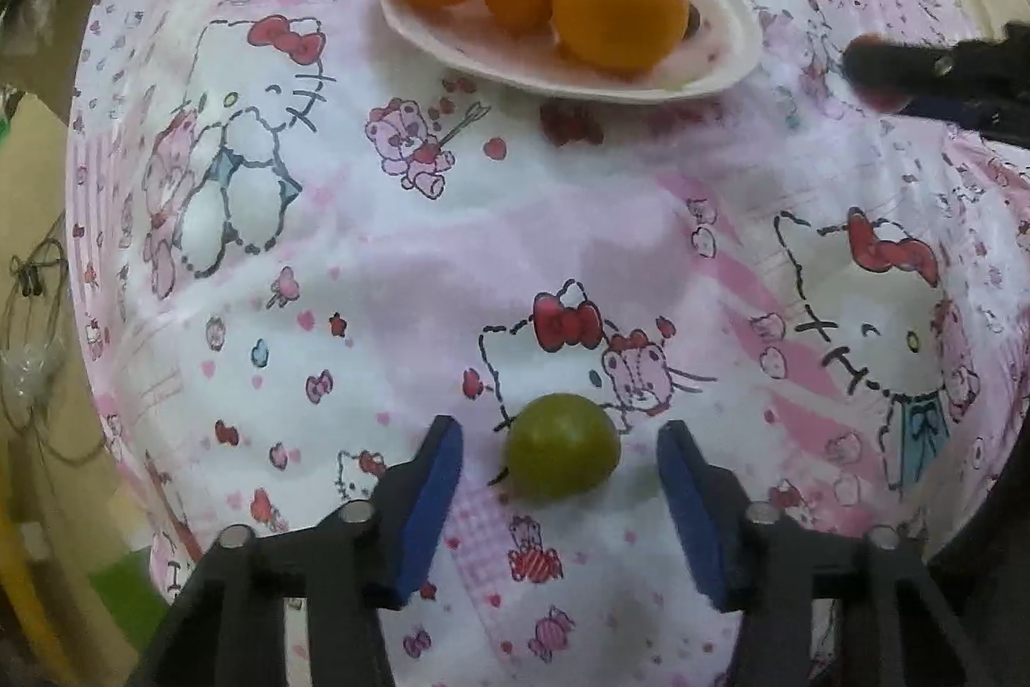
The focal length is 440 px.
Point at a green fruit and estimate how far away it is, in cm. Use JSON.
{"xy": [562, 457], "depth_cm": 10.8}
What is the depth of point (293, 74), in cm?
13.7
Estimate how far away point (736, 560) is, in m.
0.066
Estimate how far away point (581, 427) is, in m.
0.112
